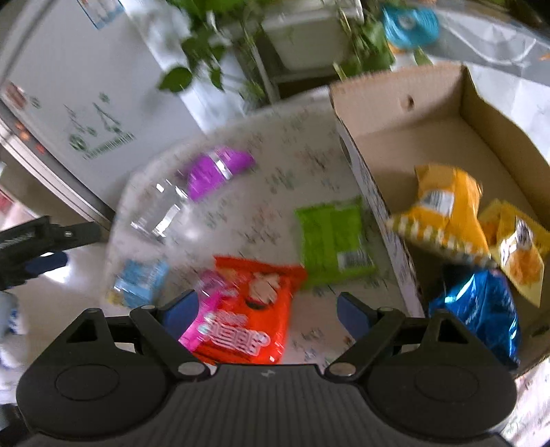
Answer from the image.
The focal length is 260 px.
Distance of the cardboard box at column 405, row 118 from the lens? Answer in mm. Approximately 255mm.
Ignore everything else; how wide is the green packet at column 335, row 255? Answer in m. Roughly 0.058m.
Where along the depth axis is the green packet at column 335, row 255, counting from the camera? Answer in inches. About 8.6in from the camera.
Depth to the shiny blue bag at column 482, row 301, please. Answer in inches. 4.3in from the camera.
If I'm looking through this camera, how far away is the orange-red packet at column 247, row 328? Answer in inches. 7.6in from the camera.
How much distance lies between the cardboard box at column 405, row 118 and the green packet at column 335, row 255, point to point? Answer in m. 0.196m or so.
